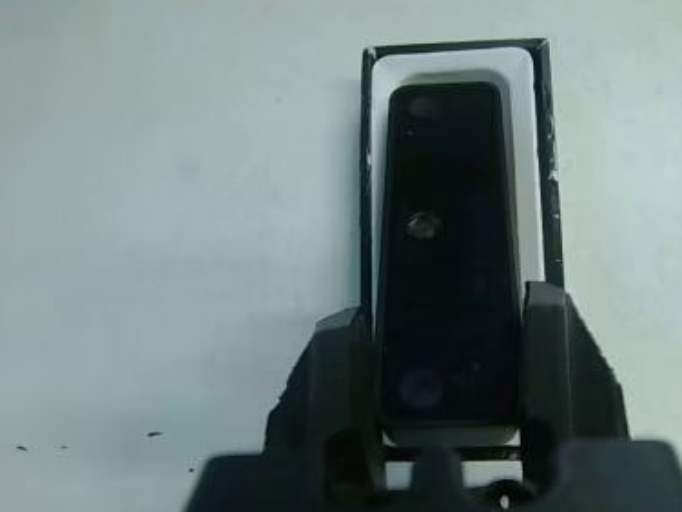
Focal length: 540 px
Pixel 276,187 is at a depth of 17 cm.
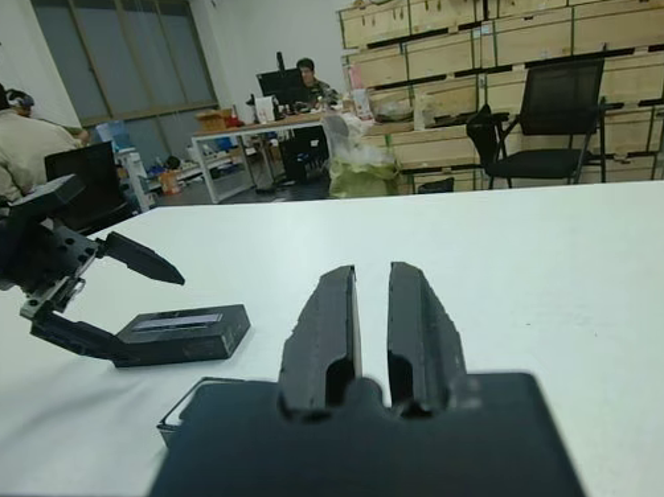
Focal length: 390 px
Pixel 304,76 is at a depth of 381 cm.
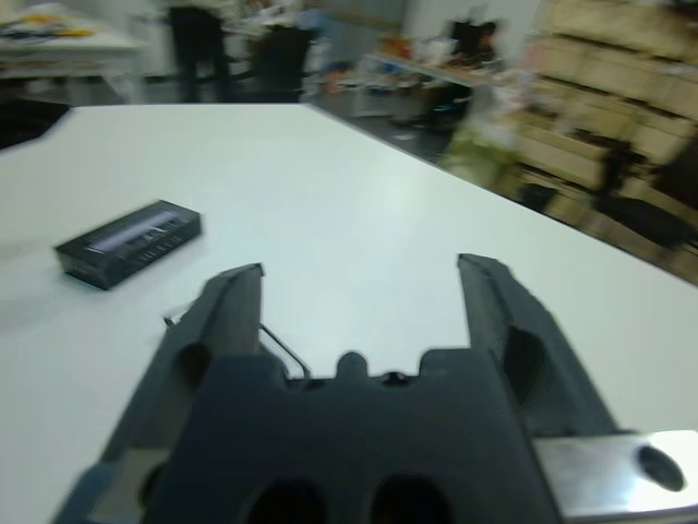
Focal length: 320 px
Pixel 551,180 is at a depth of 230 cm.
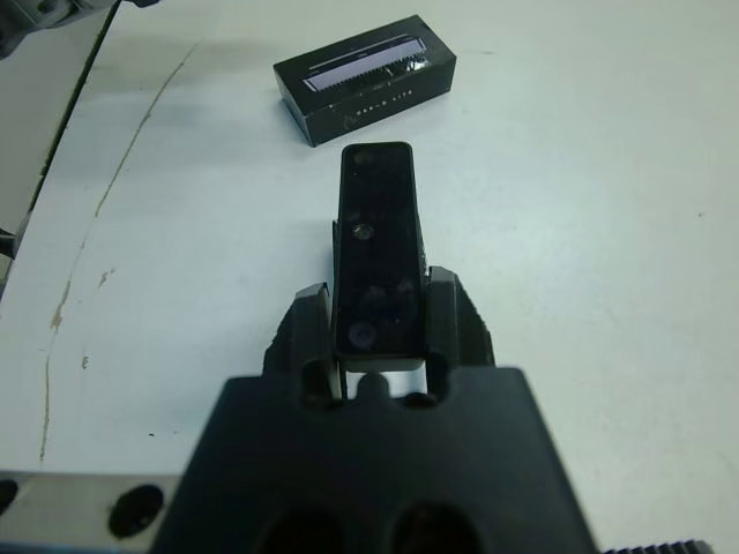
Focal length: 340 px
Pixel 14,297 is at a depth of 20 cm.
